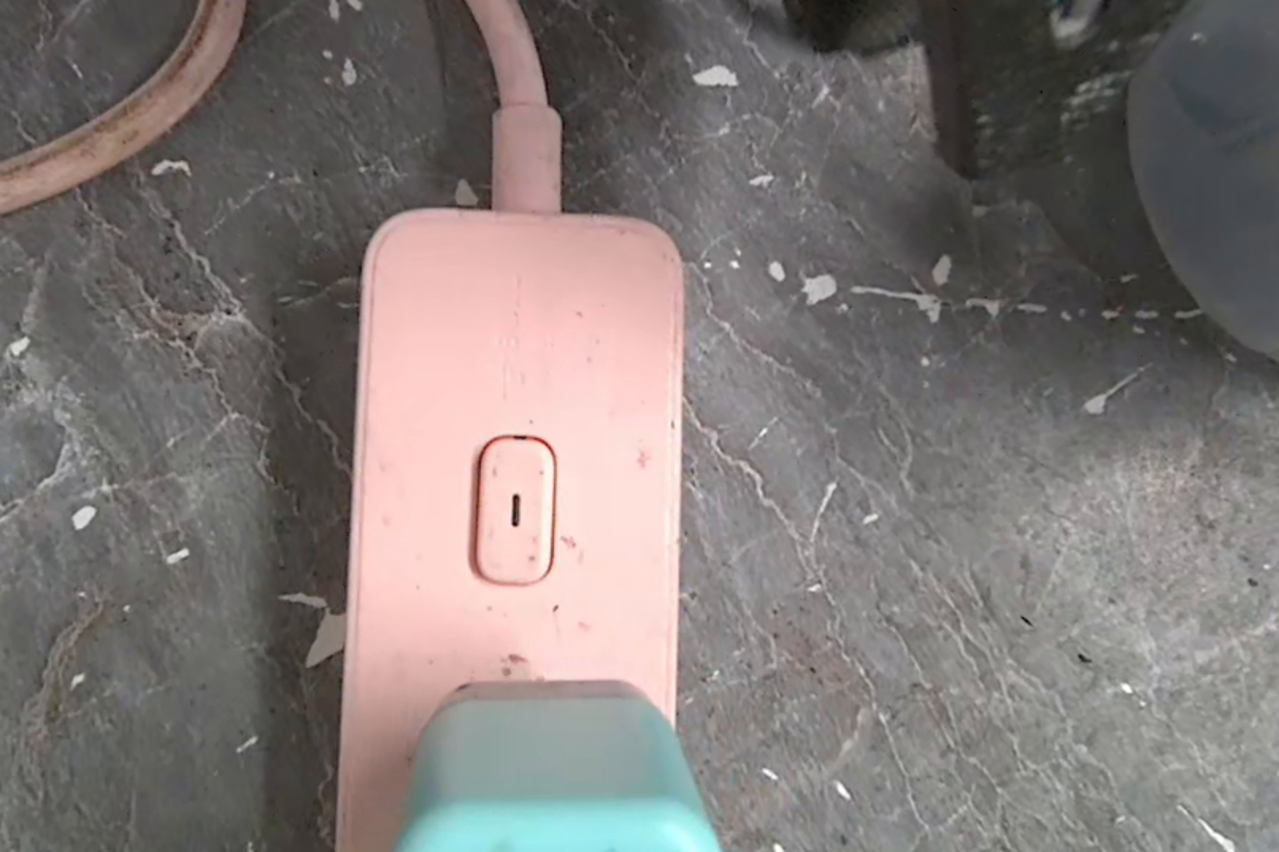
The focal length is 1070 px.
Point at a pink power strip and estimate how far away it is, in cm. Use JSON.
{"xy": [518, 395], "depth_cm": 14.2}
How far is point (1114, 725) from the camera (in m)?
0.169
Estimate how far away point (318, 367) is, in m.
0.170
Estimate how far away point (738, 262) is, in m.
0.173
